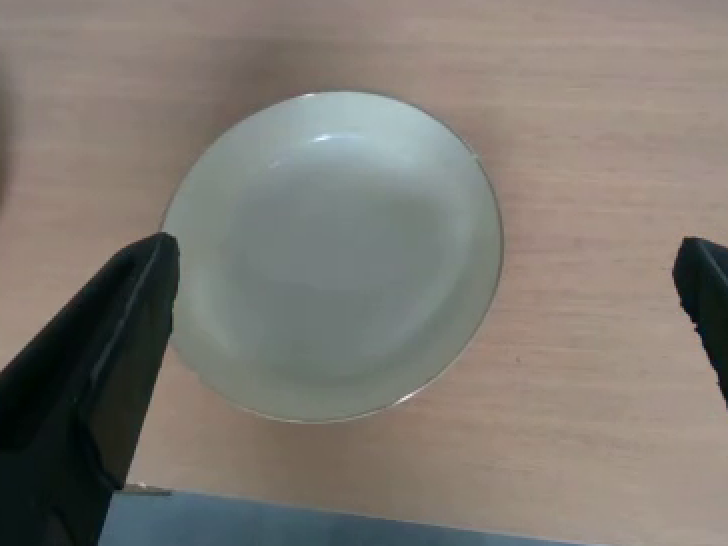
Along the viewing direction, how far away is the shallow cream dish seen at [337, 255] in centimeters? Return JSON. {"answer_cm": 31.3}
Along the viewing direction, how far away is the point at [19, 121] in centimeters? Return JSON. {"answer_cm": 38.1}
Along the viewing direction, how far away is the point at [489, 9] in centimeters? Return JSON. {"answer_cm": 34.3}
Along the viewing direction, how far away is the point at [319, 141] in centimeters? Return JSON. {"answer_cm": 32.2}
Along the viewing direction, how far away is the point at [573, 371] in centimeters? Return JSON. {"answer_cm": 27.8}
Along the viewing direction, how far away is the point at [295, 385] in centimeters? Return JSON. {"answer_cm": 27.9}
